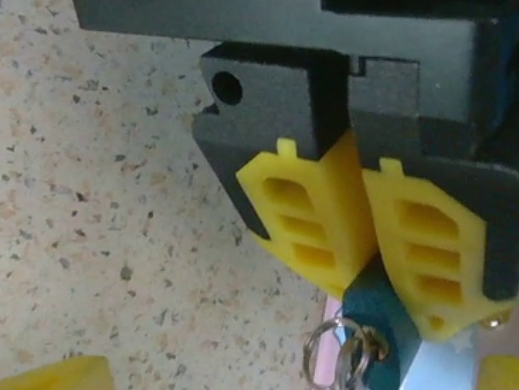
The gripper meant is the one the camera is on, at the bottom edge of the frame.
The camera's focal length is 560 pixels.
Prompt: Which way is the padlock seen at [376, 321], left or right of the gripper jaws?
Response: Confirmed: right.

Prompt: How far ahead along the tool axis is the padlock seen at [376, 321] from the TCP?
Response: Around 2.2 cm to go.

